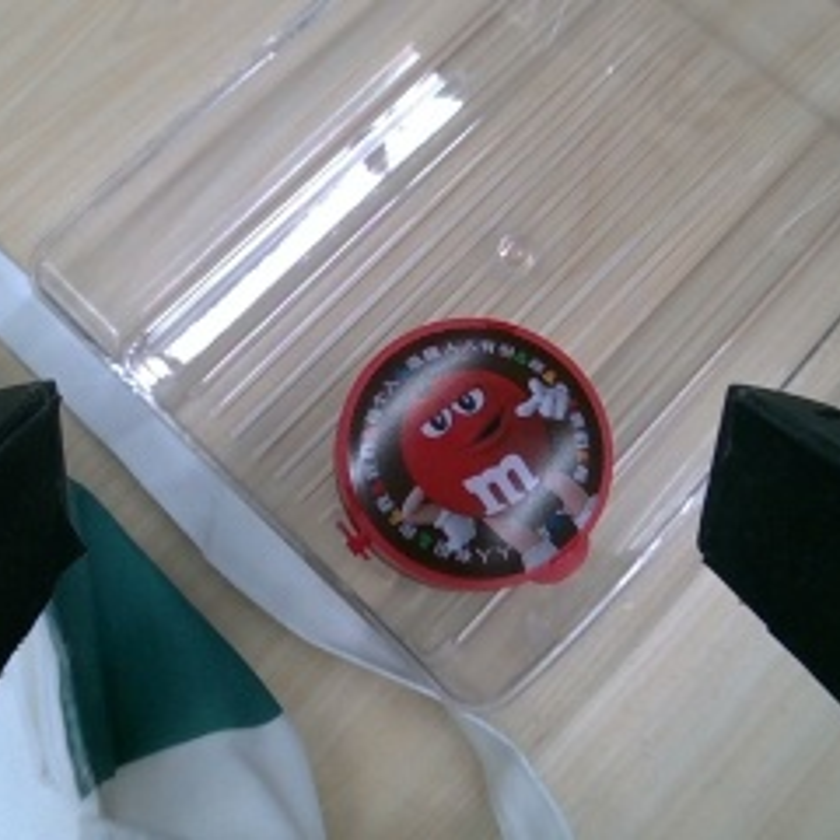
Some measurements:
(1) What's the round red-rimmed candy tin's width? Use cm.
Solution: 6.3 centimetres
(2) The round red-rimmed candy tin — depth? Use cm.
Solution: 17.6 centimetres
